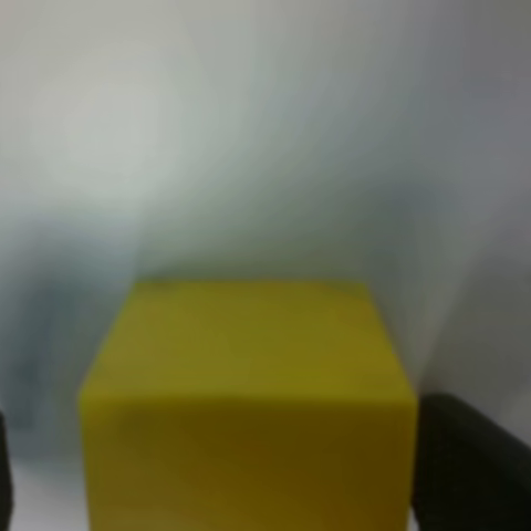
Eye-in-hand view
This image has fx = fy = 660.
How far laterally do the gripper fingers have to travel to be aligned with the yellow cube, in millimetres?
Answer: Looks like 4 mm to the right.
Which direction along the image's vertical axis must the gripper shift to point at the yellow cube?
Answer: That's a move up.
